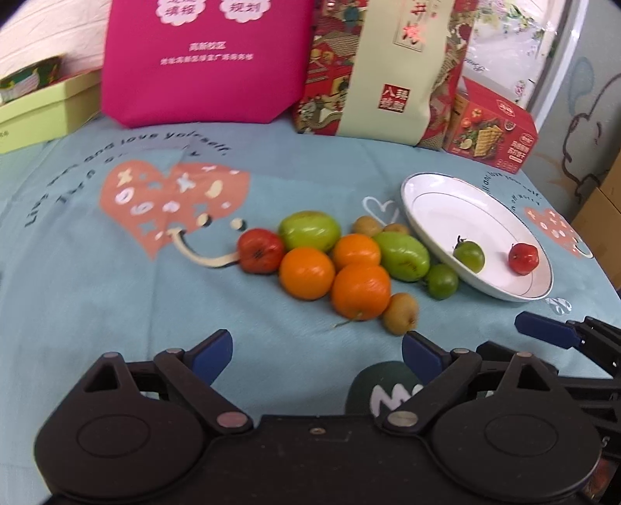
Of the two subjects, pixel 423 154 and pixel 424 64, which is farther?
pixel 423 154

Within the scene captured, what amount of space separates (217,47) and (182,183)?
8.37 inches

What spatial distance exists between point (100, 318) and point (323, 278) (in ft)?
0.487

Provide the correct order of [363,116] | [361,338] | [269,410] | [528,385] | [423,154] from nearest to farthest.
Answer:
[528,385], [269,410], [361,338], [363,116], [423,154]

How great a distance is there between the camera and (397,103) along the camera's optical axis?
35.1cm

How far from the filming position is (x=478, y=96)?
0.381 metres

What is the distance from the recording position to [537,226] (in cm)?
37.4

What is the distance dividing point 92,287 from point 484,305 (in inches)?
12.17

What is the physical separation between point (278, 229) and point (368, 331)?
0.317ft

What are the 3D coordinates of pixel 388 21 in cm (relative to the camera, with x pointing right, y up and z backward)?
(9.0, 30.8, -25.9)

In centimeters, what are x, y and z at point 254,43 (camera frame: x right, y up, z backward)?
(-8.4, 29.4, -29.2)

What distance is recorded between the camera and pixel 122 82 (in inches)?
10.20

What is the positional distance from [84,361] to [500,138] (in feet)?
2.135

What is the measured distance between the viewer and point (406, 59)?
0.300 m

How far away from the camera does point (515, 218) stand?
0.311 metres

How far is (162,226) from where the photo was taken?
207 millimetres

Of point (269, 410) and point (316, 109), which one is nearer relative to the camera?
point (269, 410)

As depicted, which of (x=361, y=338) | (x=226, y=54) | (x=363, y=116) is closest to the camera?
(x=361, y=338)

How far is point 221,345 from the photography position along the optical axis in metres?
0.119

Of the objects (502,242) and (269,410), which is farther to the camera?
(502,242)

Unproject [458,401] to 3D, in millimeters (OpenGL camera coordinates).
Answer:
(40, -39, -69)

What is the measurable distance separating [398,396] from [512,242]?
268 mm

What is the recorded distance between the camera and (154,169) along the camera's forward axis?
242mm
